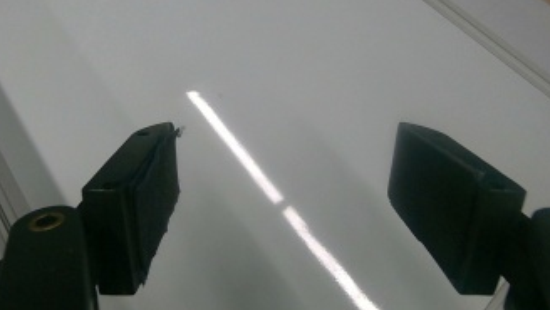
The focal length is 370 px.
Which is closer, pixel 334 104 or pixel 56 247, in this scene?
pixel 56 247

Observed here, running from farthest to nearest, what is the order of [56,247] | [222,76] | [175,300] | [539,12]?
[539,12], [222,76], [175,300], [56,247]

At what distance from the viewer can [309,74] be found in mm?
203

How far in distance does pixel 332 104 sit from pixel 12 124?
0.152 m

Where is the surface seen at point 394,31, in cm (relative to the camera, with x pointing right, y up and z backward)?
(7.8, 8.1, -23.7)

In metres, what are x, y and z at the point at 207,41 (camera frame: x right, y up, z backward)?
(-0.038, 0.064, -0.199)

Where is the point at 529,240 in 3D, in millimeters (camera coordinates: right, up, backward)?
(45, -15, -67)

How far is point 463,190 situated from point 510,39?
0.250 meters

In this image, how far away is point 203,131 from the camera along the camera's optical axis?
6.71 inches

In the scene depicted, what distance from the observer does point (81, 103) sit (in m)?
0.163

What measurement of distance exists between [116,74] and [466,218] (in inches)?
6.39

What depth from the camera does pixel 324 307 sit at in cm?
14.5

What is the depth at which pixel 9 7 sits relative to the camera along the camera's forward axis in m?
0.181

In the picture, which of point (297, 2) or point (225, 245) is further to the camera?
point (297, 2)

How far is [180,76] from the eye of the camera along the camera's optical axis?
0.600 feet

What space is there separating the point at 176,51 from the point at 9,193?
0.337 ft

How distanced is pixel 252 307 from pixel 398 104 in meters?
0.134

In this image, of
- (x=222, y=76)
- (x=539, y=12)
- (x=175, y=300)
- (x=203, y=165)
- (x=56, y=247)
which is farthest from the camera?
(x=539, y=12)

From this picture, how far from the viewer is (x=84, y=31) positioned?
184mm

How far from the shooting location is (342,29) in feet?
0.746

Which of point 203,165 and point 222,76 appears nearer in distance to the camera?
point 203,165

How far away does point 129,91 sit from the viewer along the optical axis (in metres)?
0.172
